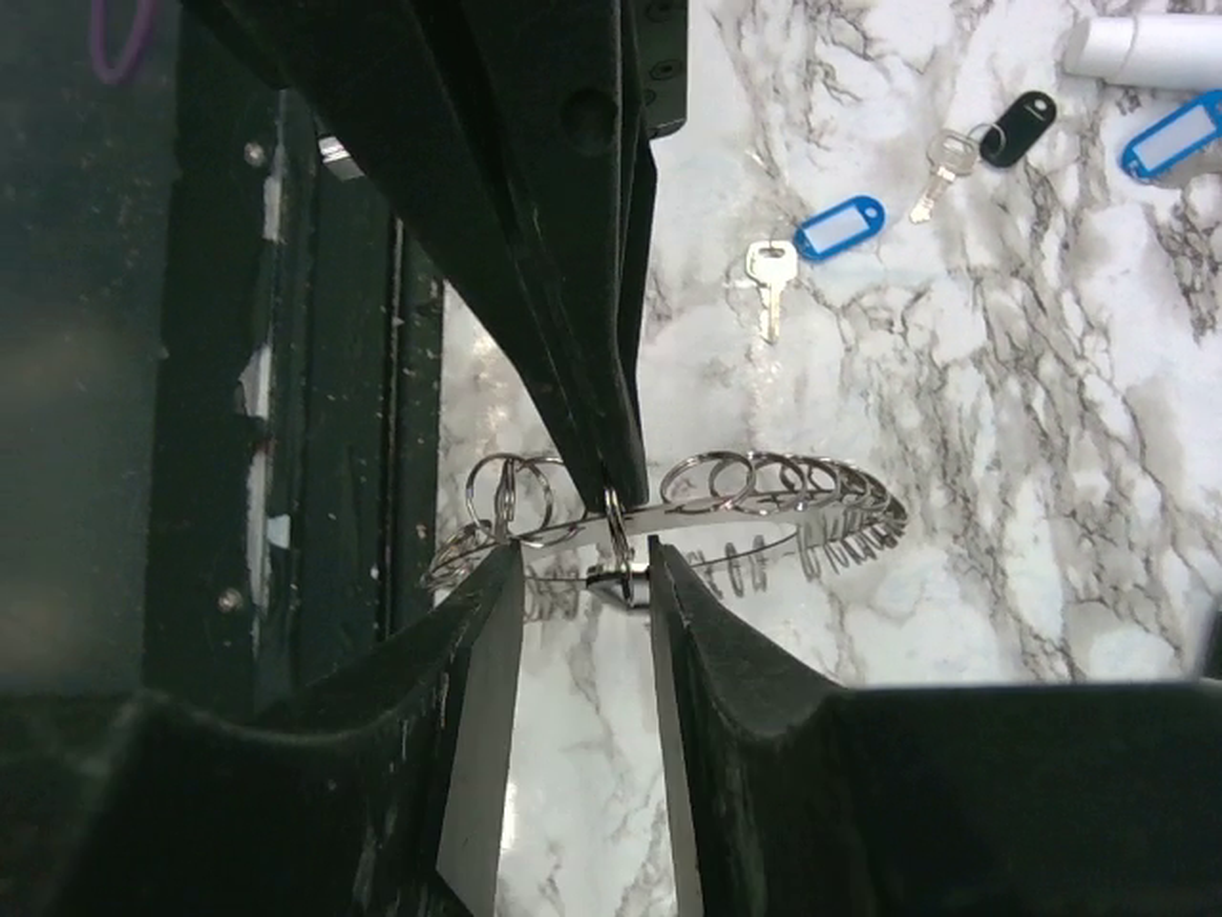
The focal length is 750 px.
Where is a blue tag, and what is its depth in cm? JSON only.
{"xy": [854, 220], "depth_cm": 37.8}
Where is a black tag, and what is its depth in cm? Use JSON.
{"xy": [1012, 134], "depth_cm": 37.6}
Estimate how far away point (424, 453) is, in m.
0.38
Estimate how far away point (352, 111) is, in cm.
9.8
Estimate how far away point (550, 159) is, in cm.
10.8
